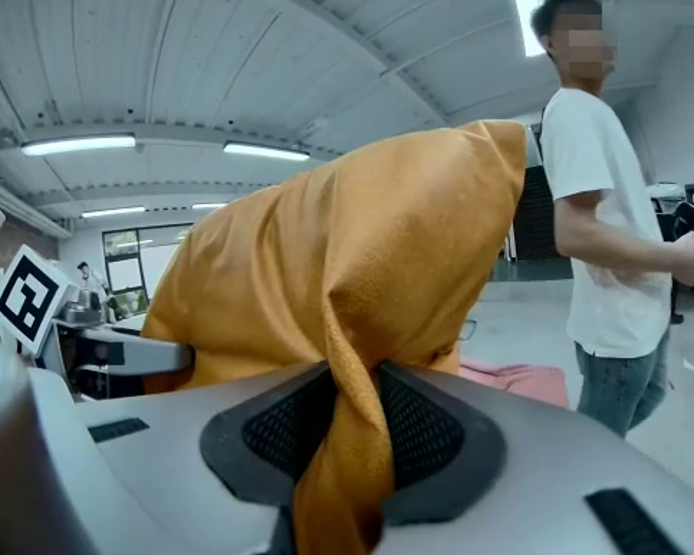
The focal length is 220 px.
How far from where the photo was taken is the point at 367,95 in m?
2.007

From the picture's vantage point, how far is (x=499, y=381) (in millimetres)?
356

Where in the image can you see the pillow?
[359, 266]

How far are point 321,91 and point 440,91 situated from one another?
1.459m

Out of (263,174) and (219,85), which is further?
(263,174)

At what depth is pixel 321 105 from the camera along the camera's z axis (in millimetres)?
2113

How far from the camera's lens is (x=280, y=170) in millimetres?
3851

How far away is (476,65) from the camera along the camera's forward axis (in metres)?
1.452

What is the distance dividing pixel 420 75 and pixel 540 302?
317.4cm

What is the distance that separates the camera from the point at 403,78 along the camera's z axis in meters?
1.588

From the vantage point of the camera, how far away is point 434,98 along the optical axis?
2.104 metres

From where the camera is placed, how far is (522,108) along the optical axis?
1861mm

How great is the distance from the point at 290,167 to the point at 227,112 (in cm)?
197.0

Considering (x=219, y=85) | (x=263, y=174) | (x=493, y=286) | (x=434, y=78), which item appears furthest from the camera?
(x=263, y=174)

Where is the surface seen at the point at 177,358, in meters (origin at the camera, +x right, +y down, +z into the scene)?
(-0.165, 0.082, 0.181)

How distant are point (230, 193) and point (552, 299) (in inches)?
232.76

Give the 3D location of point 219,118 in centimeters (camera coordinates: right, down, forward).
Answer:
(-149.5, -176.5, 191.8)

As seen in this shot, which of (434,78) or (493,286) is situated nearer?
(434,78)
